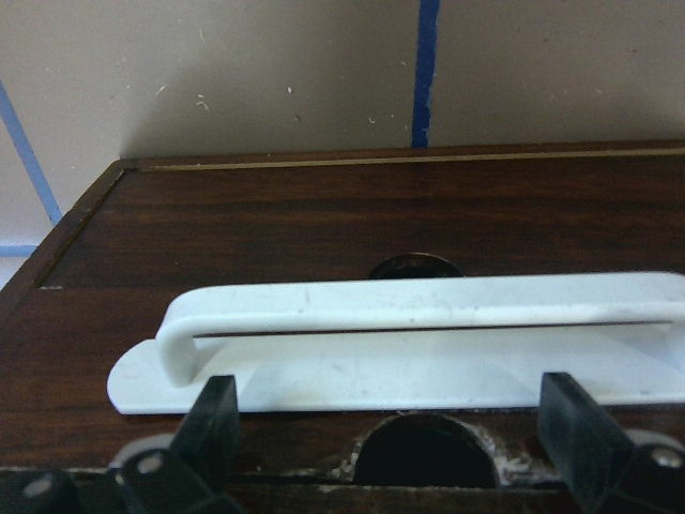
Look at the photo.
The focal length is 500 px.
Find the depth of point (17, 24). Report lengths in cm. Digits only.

25.9

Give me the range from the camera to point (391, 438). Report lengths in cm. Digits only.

14.9

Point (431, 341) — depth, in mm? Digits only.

168

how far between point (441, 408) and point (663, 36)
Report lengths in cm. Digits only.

22.4

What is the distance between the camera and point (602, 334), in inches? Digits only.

6.5

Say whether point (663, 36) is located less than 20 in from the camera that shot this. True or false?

True

